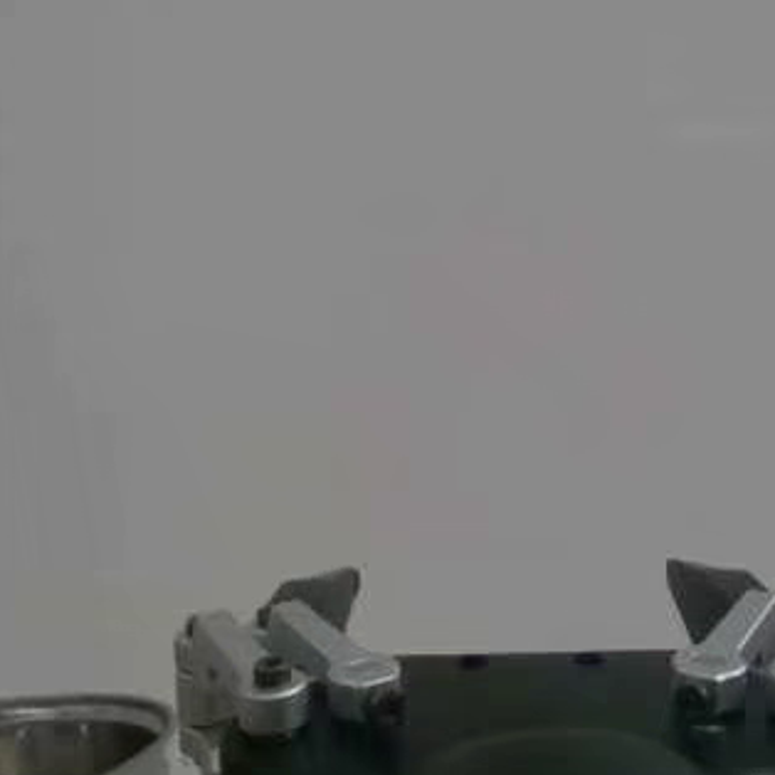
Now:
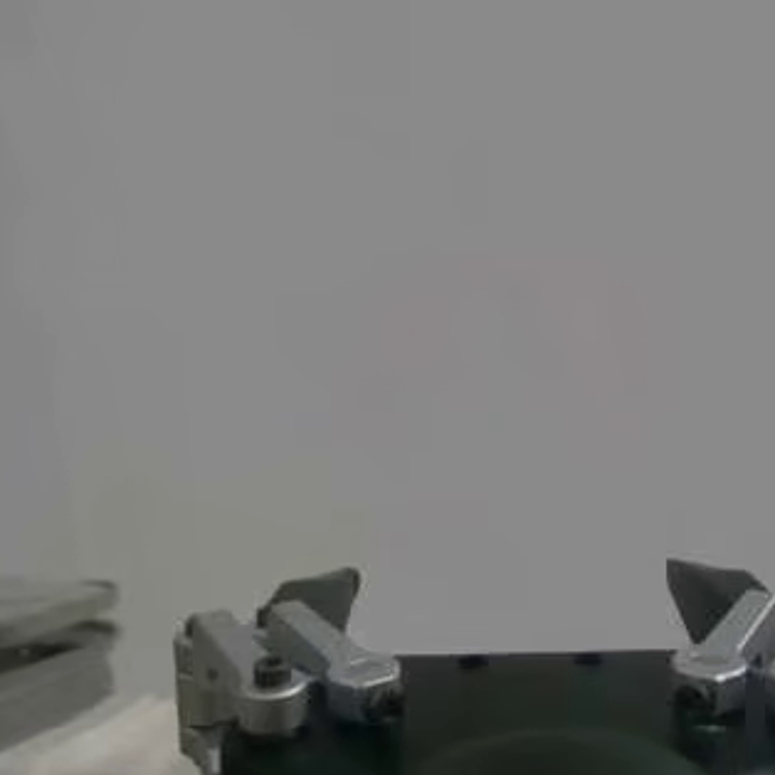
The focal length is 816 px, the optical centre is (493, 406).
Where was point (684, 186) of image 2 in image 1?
[719, 242]
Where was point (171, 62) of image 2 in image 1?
[216, 133]
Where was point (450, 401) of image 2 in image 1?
[488, 460]
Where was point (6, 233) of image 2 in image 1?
[60, 300]
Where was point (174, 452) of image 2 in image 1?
[220, 512]
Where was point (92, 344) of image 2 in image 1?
[142, 407]
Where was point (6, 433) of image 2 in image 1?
[60, 493]
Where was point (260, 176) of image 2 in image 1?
[301, 241]
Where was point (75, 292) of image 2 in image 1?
[125, 357]
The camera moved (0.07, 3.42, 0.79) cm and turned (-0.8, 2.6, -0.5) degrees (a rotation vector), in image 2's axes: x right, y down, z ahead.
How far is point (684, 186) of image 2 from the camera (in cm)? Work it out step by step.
Same point in image 1: (719, 242)
Lens distortion: small
Without the rotation = (719, 242) rotated by (0.8, -2.6, 0.5) degrees = (682, 234)
Disparity in y = 234 - 186 = 48 px
Pixels from centre = 234 - 406 = -172 px
Depth = (focal length * move down - pixels from centre * move ahead) / disparity = (816 * 3.42 - (-172) * 0.79) / 48 = (2790.72 - (-135.88)) / 48 = 2926.6 / 48 = 61.0 cm
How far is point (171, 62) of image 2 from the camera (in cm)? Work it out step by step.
Same point in image 1: (216, 133)
Lens distortion: small
Without the rotation = (216, 133) rotated by (0.8, -2.6, 0.5) degrees = (175, 113)
Disparity in y = 113 - 62 = 51 px
Pixels from centre = 113 - 406 = -293 px
Depth = (focal length * move down - pixels from centre * move ahead) / disparity = (816 * 3.42 - (-293) * 0.79) / 51 = (2790.72 - (-231.47)) / 51 = 3022.19 / 51 = 59.3 cm
